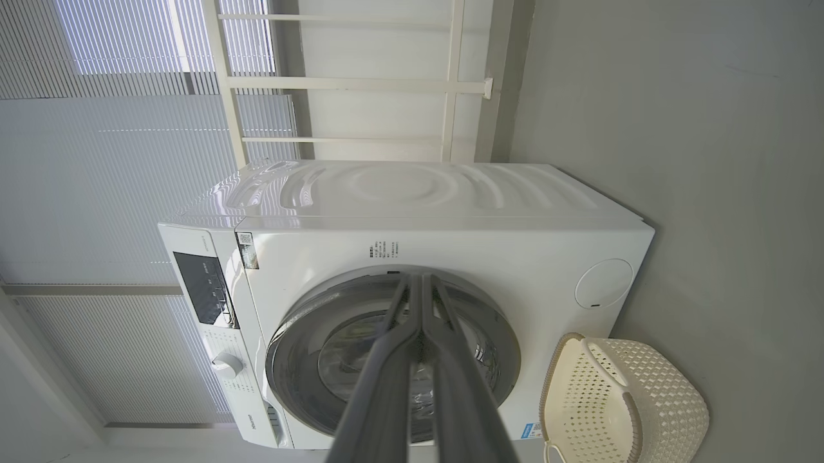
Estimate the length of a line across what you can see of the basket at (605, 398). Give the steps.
Actual size ≈ 27.0 cm
Opposite edges: (542, 398), (702, 398)
Apparent size = 702 − 542 = 160 px
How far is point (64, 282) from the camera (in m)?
1.38
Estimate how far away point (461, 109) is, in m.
1.08
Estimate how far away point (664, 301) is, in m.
0.49
